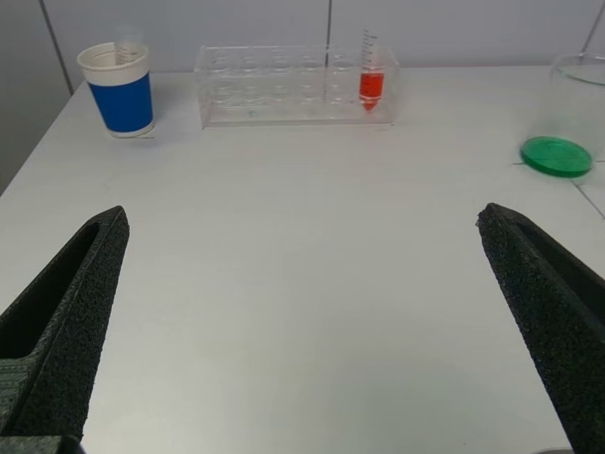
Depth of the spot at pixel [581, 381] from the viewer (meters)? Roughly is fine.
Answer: 0.08 meters.
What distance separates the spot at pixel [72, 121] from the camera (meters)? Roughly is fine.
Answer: 0.57 meters.
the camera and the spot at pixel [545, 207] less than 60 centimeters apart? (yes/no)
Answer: Yes.
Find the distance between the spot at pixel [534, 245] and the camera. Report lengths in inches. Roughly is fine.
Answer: 4 inches.
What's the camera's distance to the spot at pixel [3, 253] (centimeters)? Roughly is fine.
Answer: 40 centimeters.
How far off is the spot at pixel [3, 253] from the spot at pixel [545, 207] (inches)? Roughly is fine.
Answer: 21 inches.
